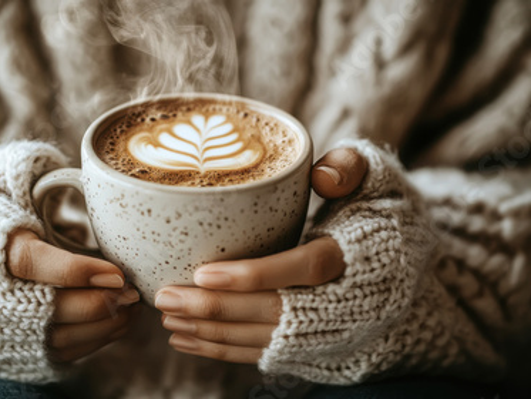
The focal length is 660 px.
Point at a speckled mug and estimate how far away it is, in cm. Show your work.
Pixel: (181, 214)
Endpoints: (41, 214), (306, 203)
Span in the image = √((306 - 41)² + (214 - 203)²) = 265 px
Actual span ≈ 13.3 cm
Distance = focal length · actual span / span in the image = 660 · 13.3 / 265 = 33.1 cm
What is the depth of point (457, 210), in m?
0.465
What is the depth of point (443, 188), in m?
0.476
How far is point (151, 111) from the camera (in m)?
0.417
